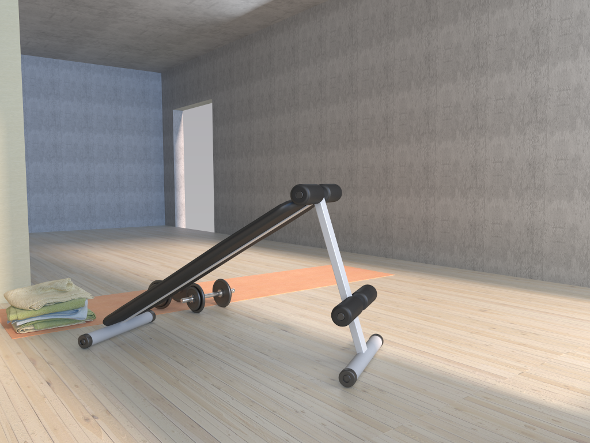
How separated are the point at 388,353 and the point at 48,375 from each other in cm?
141

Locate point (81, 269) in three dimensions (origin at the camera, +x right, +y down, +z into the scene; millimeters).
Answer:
(-1899, 428, 4546)

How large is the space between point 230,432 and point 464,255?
3348 millimetres

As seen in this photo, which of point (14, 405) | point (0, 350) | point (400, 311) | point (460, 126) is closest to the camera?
point (14, 405)

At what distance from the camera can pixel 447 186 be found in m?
4.53

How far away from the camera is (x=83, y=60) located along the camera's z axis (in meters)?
8.28

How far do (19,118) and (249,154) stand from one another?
397 centimetres

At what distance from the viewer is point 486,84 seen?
4.19m

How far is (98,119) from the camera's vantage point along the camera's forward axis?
28.3 feet

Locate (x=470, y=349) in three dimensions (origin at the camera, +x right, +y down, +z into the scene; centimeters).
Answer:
(79, 58, 231)

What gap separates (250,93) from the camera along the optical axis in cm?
698

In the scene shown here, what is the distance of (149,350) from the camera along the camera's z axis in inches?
91.3

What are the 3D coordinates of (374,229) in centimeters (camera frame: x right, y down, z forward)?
(82, 8, 526)

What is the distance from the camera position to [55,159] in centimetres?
827

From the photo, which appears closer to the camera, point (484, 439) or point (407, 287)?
point (484, 439)

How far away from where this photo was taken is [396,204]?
5017 millimetres

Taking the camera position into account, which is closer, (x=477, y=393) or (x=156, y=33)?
(x=477, y=393)

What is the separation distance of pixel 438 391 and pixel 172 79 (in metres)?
8.15

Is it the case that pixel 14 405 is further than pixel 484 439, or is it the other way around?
pixel 14 405

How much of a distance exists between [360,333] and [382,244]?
3.16 m

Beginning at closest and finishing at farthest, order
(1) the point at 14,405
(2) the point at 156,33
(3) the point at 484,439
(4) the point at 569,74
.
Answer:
(3) the point at 484,439 < (1) the point at 14,405 < (4) the point at 569,74 < (2) the point at 156,33

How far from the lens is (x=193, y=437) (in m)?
1.52

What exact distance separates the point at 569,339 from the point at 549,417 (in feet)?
3.11
